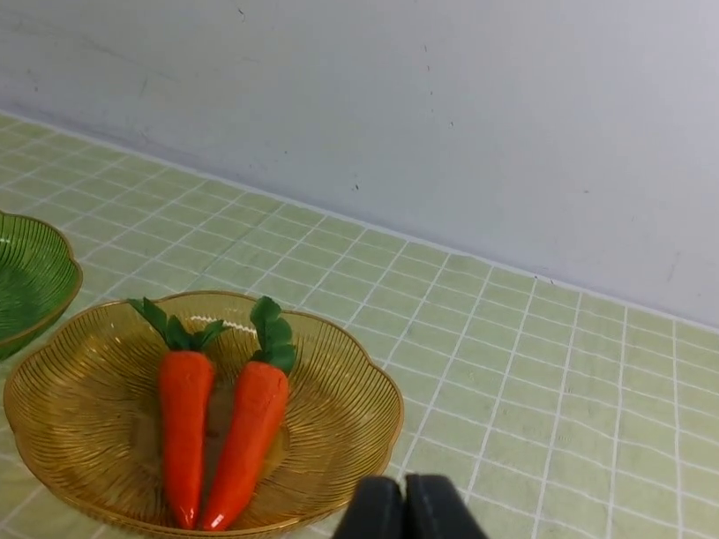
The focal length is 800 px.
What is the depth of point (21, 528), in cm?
45.2
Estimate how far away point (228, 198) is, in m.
0.884
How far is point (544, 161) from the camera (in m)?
0.807
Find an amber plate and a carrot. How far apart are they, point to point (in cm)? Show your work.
Amber plate: pixel (78, 398), depth ≈ 54.1 cm
Carrot: pixel (262, 380), depth ≈ 54.9 cm
Gap in the image plane ≈ 12.3 cm
Depth gap = 54.9 − 54.1 = 0.8 cm
Distance = √(gap in the image plane² + depth gap²) = √(12.3² + 0.8²) = 12.3 cm
